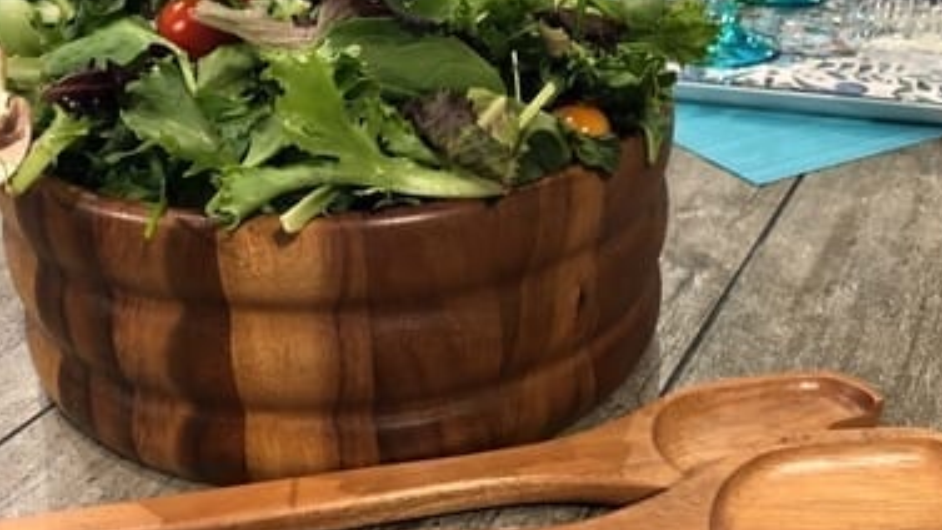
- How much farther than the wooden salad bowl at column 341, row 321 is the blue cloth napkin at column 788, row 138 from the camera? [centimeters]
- about 37.5 cm
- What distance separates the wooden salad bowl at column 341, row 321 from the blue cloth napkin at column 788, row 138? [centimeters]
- about 44.1 cm
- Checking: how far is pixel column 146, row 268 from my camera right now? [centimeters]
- about 61.6 cm
